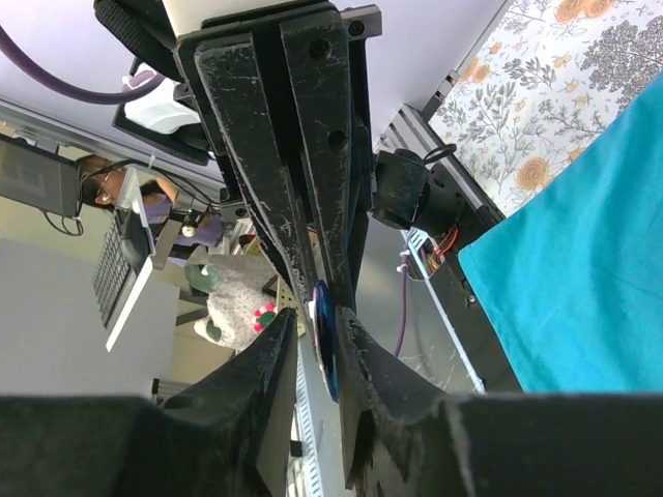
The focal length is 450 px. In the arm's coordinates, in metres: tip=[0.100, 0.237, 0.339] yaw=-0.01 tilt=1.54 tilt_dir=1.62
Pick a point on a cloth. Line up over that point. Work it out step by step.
Cloth: at (611, 273)
Where the gripper would land: right of the image
Gap right in the image ≈ -0.044 m
Gap up in the image ≈ 0.147 m
Image right, in the arm's axes = (cos(yaw), sin(yaw)) = (cos(-0.01), sin(-0.01)) = (1.000, -0.010)
Image up, in the arm's axes = (-sin(yaw), cos(yaw)) = (0.010, 1.000)
Move = gap right * image right + gap up * image up = -0.044 * (1.000, -0.010) + 0.147 * (0.010, 1.000) = (-0.043, 0.147) m
Target = tip + move = (0.100, 0.237) + (-0.043, 0.147) = (0.057, 0.384) m
Length of the move = sqrt((-0.043)^2 + 0.147^2) = 0.153 m
Lined up already (within 0.02 m)? 0.153 >= 0.02, so no
